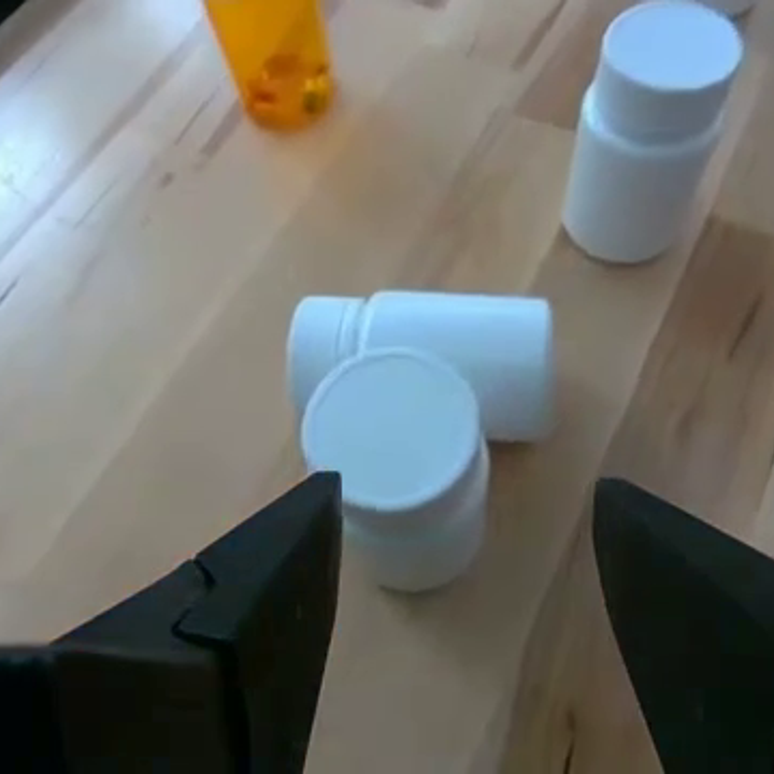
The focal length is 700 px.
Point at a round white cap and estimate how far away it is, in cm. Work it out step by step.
Location: (671, 41)
Edge pixels: (602, 48), (725, 94)
Size in the image = sqrt((725 - 602)^2 + (94 - 48)^2) = 131 px
Physical size: about 3.3 cm
Distance from the camera = focal length * physical size / size in the image = 700 * 3.3 / 131 = 17.6 cm
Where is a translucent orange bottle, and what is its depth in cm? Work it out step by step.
Location: (289, 89)
Edge pixels: (231, 67), (327, 51)
Size in the image = sqrt((327 - 231)^2 + (67 - 51)^2) = 97 px
Physical size: about 3.6 cm
Distance from the camera = focal length * physical size / size in the image = 700 * 3.6 / 97 = 26.0 cm
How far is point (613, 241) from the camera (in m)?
0.224
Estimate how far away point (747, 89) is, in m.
0.266
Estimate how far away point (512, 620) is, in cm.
18.5
